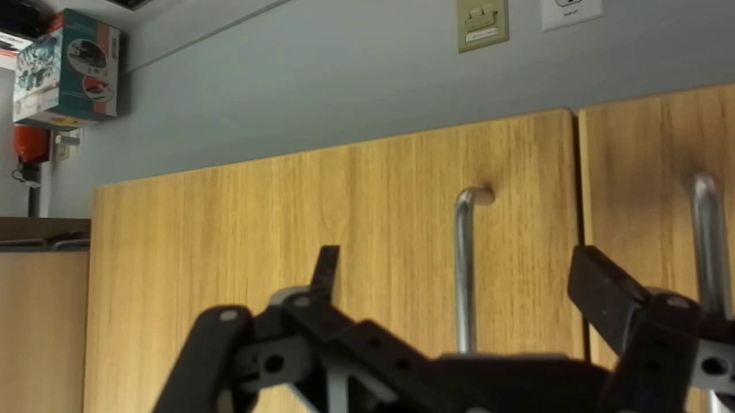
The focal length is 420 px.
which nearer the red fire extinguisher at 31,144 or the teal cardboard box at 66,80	teal cardboard box
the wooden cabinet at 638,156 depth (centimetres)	16.8
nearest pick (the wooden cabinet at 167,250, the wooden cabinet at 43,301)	wooden cabinet at 167,250
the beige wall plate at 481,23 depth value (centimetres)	58.5
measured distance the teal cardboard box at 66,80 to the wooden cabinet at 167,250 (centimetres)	95.5
